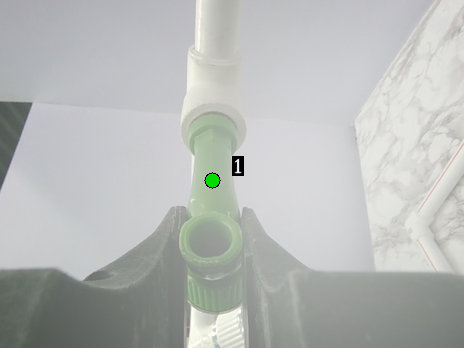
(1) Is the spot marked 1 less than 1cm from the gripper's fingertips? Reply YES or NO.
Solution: NO.
